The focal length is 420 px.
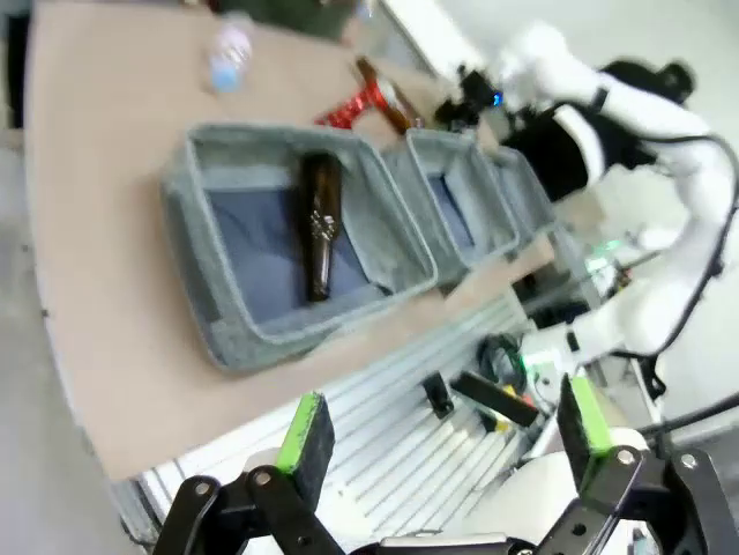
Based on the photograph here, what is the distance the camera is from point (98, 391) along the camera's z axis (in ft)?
0.923

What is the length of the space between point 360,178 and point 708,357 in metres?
3.503

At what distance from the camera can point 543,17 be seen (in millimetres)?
2568

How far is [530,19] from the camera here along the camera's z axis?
2.554 m

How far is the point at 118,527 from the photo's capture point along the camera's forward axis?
0.814 metres

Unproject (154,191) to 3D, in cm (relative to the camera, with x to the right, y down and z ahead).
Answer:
(-22.5, -9.6, 38.7)

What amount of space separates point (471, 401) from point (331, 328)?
40.1 centimetres

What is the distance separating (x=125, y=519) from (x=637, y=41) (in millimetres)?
4134

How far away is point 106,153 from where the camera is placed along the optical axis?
1.180 feet

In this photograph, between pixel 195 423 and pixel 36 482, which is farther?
pixel 36 482

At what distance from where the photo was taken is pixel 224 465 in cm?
43.9

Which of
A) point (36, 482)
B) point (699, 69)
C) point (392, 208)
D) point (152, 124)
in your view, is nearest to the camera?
point (152, 124)

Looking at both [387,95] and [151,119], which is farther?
[387,95]

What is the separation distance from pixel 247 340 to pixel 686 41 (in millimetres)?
3852

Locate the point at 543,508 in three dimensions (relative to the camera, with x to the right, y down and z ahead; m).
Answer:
(0.135, 0.175, 0.275)

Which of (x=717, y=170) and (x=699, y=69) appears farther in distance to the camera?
(x=699, y=69)

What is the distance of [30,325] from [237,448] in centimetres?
88.1

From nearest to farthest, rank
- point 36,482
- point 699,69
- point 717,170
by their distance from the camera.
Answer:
point 717,170 < point 36,482 < point 699,69

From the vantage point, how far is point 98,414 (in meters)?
0.274

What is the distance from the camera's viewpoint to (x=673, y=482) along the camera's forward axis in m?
0.077

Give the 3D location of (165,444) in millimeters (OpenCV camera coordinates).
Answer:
(-171, 134, 303)

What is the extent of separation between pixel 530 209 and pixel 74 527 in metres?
1.476

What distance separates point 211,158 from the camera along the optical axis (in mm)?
407
